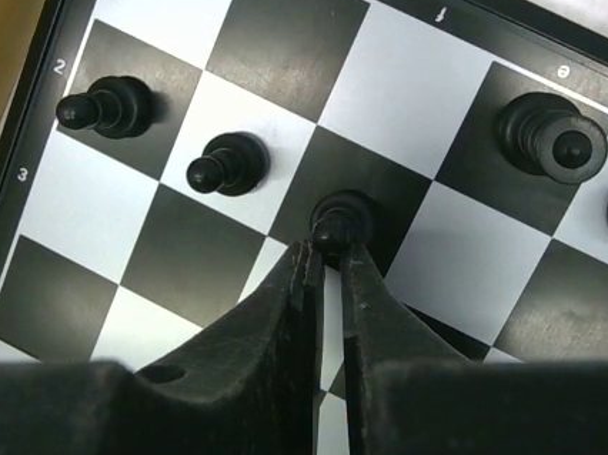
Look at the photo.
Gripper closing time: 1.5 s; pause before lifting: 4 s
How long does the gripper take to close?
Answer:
The gripper takes 1.5 seconds to close.
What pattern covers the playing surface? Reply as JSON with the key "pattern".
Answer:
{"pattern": "checkered"}
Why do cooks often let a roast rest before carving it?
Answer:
Resting helps the meat hold on to its juices when it is cut.
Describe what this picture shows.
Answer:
A dark gripper reaches down to a black chess piece on a checkered board, with other black pieces standing nearby.
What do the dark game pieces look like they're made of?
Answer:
Probably plastic
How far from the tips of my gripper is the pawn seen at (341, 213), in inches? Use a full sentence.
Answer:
The gap between the jaw tips and the pawn seen at (341, 213) is about 0.4 in.
